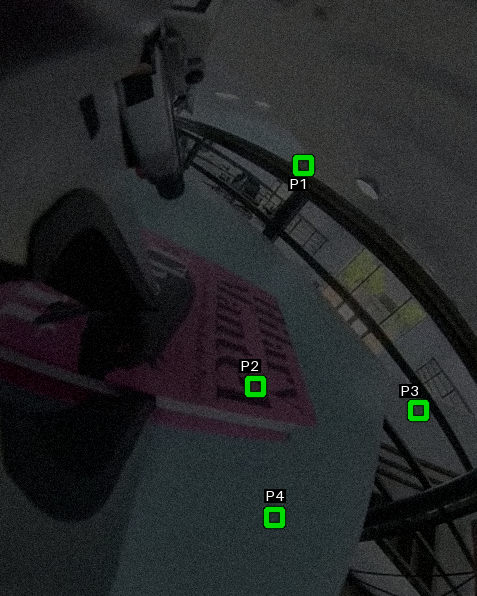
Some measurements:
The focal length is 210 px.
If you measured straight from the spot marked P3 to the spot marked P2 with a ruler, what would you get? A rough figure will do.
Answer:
230 cm
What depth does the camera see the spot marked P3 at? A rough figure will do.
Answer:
136 cm
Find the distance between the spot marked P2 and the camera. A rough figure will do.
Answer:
12 cm
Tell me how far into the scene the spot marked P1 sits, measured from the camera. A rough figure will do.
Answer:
529 cm
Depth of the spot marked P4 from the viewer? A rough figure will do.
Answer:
8 cm
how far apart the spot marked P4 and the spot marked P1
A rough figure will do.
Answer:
664 cm
